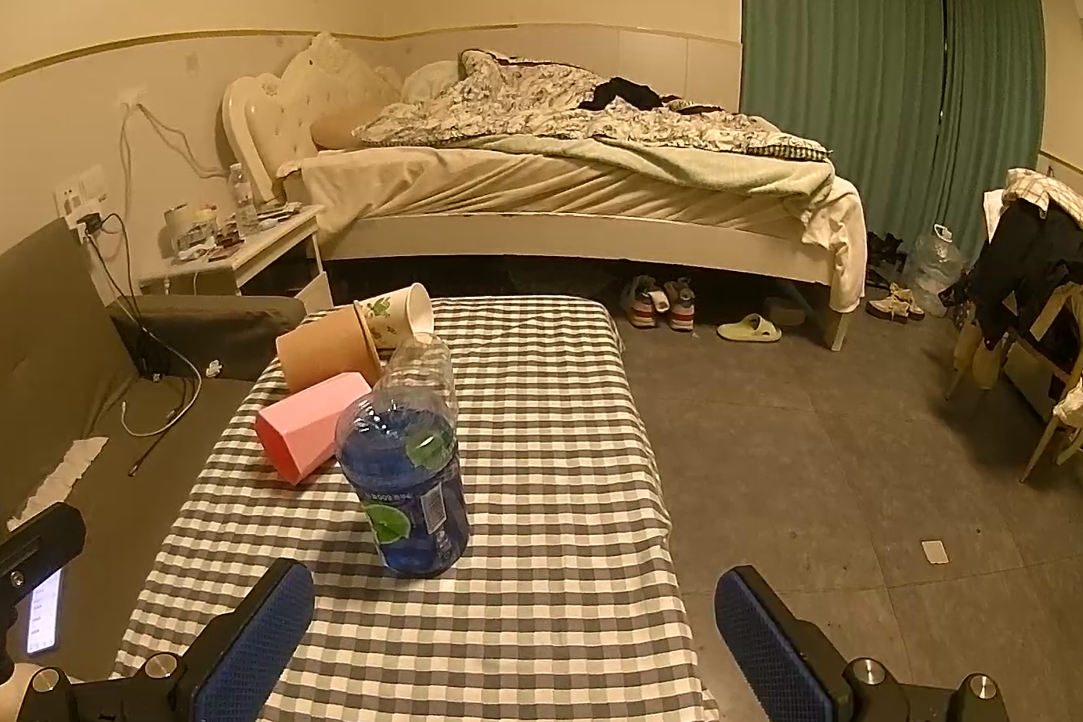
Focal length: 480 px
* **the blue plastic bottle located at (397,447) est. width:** 2.4 inches
